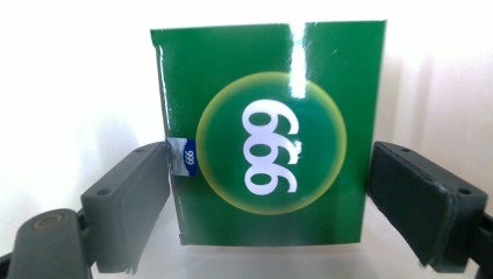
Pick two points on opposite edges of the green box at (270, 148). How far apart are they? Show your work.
Actual size ≈ 7.4 cm
Endpoints: (267, 25), (273, 244)
Size in pixels = sqrt((273 - 267)^2 + (244 - 25)^2) = 219 px
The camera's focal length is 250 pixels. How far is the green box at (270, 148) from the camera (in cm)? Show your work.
Distance = focal length * actual size / size in pixels = 250 * 7.4 / 219 = 8.4 cm
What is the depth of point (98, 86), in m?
0.178
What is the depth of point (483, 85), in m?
0.159
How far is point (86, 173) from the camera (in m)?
0.193
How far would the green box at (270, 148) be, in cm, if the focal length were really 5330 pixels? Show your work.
Distance = focal length * actual size / size in pixels = 5330 * 7.4 / 219 = 180.1 cm
